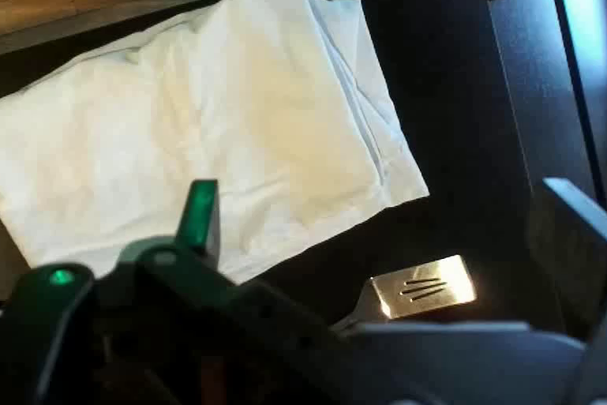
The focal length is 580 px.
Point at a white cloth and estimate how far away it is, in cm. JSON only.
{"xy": [234, 95], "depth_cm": 54.2}
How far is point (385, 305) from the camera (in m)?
0.625
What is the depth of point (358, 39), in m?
0.578
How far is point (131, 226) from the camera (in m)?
0.531
